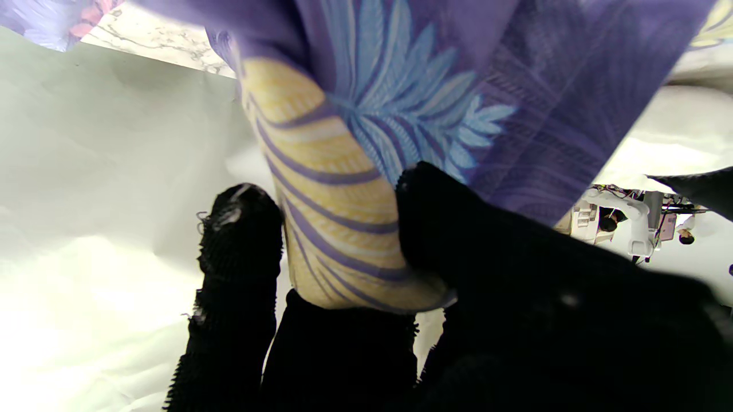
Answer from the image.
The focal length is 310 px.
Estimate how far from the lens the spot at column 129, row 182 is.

46.2 cm.

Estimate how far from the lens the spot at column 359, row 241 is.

8.7 cm.

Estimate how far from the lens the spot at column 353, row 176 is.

8.5 cm.

